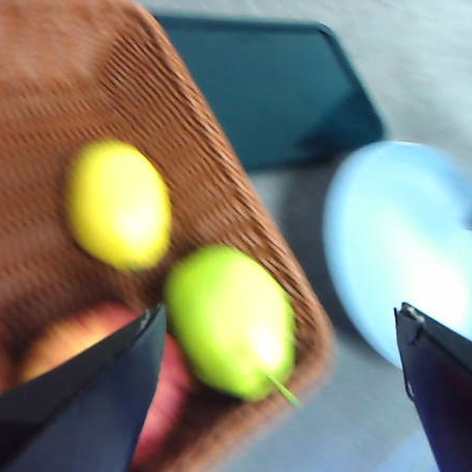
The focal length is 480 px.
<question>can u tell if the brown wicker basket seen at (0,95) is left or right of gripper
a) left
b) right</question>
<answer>a</answer>
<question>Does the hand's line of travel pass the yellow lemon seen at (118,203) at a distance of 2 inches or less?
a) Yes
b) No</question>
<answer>b</answer>
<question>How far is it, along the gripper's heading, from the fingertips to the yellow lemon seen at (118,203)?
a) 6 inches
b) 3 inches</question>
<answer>a</answer>
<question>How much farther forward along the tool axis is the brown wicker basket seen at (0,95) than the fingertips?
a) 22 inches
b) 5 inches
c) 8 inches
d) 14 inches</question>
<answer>c</answer>
